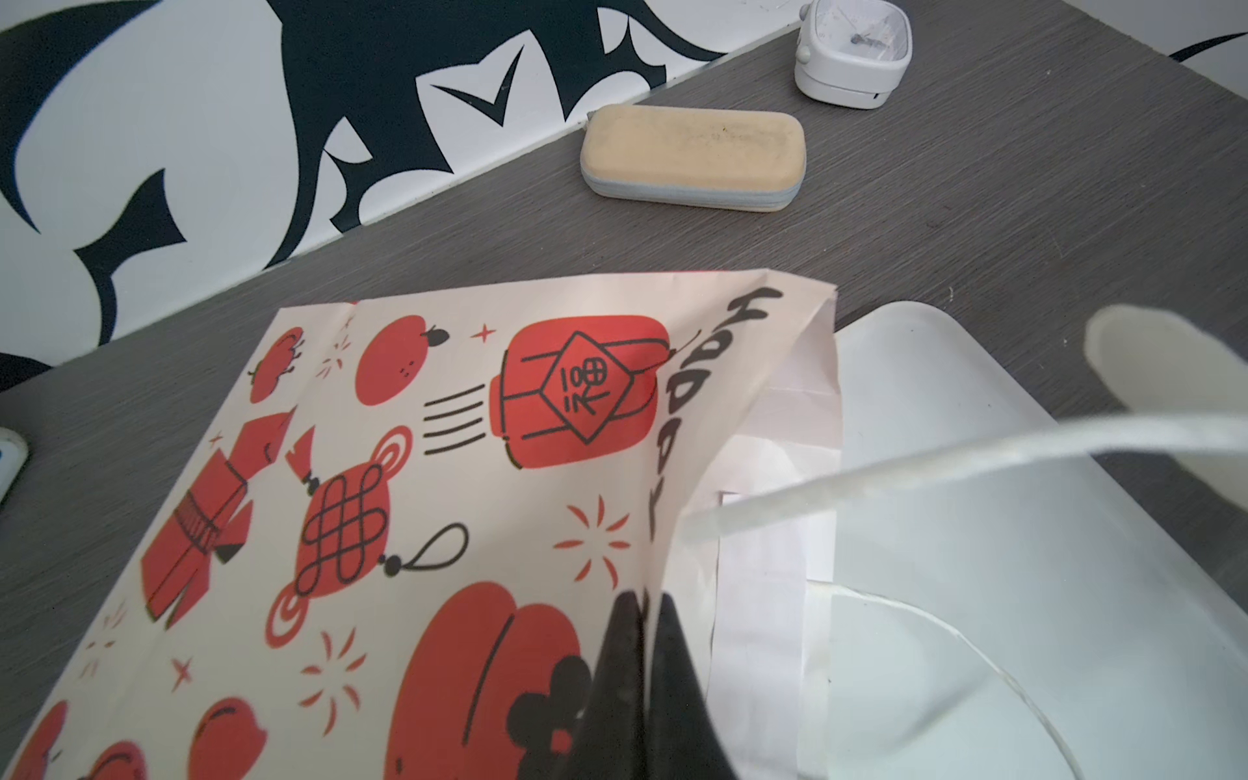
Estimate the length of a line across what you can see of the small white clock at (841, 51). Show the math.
Real size ≈ 9.3 cm
Endpoints: (797, 48), (910, 57)
Size in pixels = √((910 − 797)² + (57 − 48)²) = 113 px
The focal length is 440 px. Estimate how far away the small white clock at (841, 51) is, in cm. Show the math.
Distance from the camera = focal length × real size / size in pixels = 440 × 9.3 / 113 = 36.2 cm
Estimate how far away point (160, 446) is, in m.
0.32
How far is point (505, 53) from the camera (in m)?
0.38
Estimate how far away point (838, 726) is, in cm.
21.7
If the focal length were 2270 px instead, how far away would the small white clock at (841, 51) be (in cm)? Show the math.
Distance from the camera = focal length × real size / size in pixels = 2270 × 9.3 / 113 = 186.8 cm
